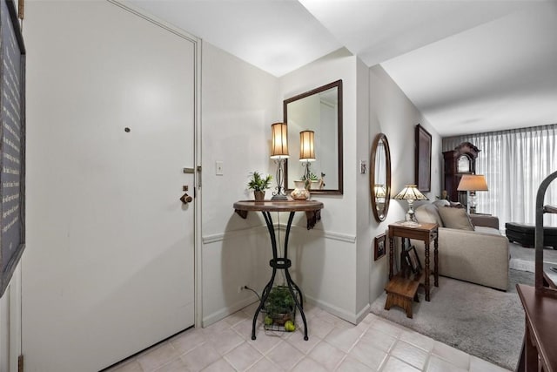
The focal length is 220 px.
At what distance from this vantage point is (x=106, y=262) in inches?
54.4

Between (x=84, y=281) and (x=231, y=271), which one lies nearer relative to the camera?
(x=84, y=281)

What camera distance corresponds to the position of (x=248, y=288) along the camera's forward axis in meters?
2.10

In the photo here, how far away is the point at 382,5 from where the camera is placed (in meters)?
1.33

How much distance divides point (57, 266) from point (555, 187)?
7466mm

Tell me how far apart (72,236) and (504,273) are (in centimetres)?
370

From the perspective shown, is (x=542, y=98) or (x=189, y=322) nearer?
(x=189, y=322)

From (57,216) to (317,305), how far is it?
2.03 meters

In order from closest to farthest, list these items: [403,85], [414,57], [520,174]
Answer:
[414,57], [403,85], [520,174]

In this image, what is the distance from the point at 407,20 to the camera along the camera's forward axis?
1.44 metres

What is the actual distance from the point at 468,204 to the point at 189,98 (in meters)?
5.90

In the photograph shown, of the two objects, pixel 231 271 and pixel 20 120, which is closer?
pixel 20 120

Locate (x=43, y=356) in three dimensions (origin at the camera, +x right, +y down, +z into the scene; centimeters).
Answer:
(-125, 91, 118)

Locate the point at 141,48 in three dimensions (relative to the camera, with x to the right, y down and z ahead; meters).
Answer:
(-0.94, -0.94, 1.52)

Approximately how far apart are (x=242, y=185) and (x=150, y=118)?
0.90 metres

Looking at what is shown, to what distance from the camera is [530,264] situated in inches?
113

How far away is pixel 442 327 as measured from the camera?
1.75 meters

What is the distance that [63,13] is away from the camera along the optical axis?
48.5 inches

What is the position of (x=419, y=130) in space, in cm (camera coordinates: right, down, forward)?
(220, -87, 347)

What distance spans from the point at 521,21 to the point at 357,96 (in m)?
1.31

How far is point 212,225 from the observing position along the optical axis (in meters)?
1.87

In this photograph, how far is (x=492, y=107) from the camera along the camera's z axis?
11.6 feet

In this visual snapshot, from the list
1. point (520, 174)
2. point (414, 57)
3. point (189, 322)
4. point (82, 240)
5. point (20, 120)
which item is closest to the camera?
point (20, 120)
